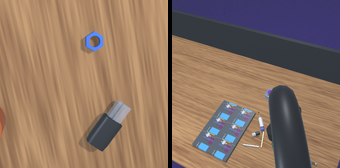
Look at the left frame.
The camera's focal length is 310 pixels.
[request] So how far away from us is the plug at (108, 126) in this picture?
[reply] 24.5 cm
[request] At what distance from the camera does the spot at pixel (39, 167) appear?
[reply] 25.8 cm
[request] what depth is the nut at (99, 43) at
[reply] 24.2 cm
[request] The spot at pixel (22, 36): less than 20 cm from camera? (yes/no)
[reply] no
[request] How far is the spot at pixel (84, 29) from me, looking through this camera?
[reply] 24.5 cm
